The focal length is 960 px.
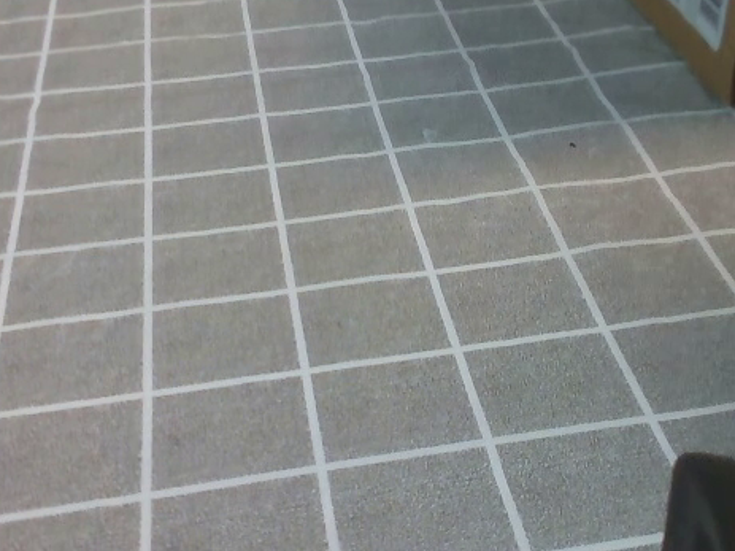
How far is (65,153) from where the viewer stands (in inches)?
15.73

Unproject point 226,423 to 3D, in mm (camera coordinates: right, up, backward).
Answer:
(-42, -44, -283)

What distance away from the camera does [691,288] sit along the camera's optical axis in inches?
12.65

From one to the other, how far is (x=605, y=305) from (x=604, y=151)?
0.303 feet

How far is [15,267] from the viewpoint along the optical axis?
0.343 m

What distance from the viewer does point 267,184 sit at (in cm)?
37.7

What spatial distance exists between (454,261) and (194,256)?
0.093m

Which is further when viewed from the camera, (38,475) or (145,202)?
(145,202)

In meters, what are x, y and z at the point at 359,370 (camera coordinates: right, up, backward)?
(-0.002, -0.030, -0.298)

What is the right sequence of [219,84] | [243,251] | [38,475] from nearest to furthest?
[38,475] < [243,251] < [219,84]

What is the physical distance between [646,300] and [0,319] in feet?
0.701

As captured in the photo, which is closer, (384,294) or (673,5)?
(384,294)

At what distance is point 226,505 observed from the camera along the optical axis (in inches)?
10.23

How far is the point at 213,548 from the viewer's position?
0.819 feet

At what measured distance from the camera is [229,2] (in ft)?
1.653

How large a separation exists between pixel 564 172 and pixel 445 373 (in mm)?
119

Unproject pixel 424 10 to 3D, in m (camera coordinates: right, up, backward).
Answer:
(0.028, 0.132, -0.490)

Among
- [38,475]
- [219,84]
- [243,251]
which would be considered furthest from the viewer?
[219,84]

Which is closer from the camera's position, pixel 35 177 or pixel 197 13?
pixel 35 177

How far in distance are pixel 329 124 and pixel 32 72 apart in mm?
147

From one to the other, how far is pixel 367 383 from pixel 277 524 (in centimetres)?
5.7

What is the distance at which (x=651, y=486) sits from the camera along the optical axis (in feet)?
0.851

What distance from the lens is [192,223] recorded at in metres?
0.360
